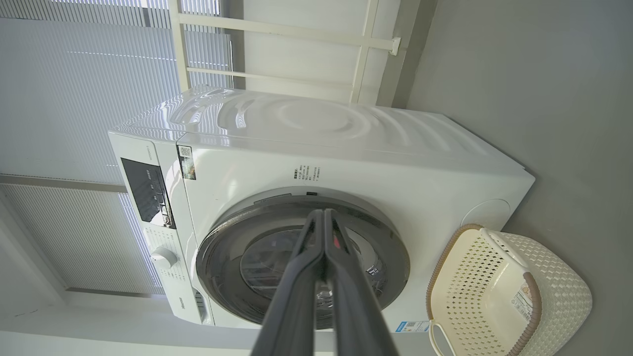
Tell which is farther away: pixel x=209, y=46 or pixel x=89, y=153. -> pixel x=89, y=153
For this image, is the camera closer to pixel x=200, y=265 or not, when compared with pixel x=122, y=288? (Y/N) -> Y
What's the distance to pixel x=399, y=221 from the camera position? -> 52 centimetres
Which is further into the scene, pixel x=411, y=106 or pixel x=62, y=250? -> pixel x=62, y=250
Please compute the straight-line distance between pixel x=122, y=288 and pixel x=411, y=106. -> 273 centimetres
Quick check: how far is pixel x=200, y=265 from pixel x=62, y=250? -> 229 centimetres
